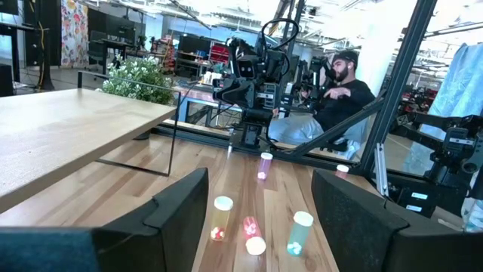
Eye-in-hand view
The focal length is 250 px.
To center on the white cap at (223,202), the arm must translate left.
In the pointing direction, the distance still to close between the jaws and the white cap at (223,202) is 201 millimeters.
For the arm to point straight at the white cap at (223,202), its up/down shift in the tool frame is 151 millimeters down.
